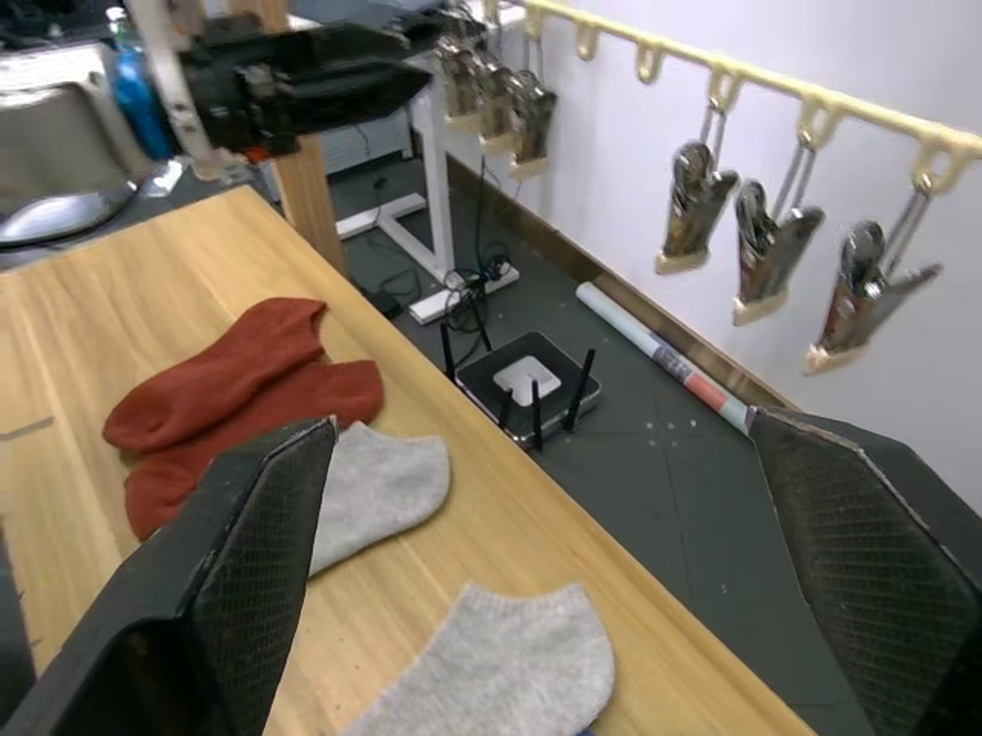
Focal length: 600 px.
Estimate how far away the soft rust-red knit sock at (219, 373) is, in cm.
43.5
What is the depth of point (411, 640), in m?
0.314
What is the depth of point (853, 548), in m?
0.076
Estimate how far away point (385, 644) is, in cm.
31.2
